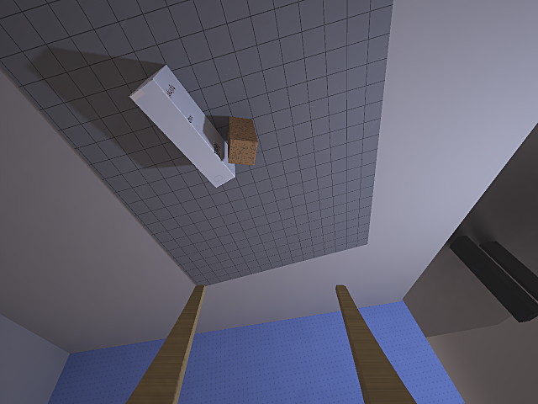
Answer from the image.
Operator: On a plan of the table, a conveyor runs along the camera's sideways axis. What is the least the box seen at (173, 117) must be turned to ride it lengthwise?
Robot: Approximately 61 degrees.
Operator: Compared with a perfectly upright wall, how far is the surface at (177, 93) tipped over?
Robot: Approximately 0 degrees.
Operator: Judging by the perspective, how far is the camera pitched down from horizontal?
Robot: Approximately 49 degrees.
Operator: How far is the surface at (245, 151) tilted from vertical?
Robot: Approximately 90 degrees.
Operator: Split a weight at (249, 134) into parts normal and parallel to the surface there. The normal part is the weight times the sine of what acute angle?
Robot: Approximately 0 degrees.
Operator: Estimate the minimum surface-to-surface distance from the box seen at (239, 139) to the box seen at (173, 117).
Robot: Approximately 0.006 meters.
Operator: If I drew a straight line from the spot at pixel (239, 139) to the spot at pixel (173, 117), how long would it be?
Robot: Approximately 0.072 meters.
